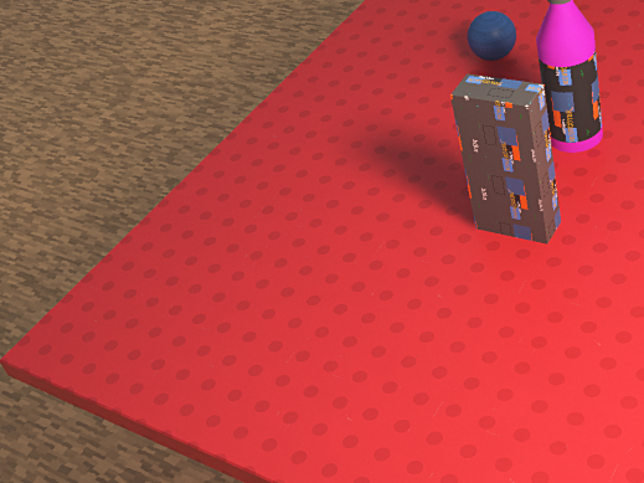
the surface at <537, 226> to the box seen at <508, 157> straight line	0.10 m.
proximity winner the box seen at <508, 157> vs the ball seen at <491, 35>	The box.
the bottle seen at <568, 72> camera distance	1.28 m.
farther target (the surface at <505, 343>, the surface at <562, 143>)	The surface at <562, 143>.
the surface at <524, 108> depth value	1.13 m.
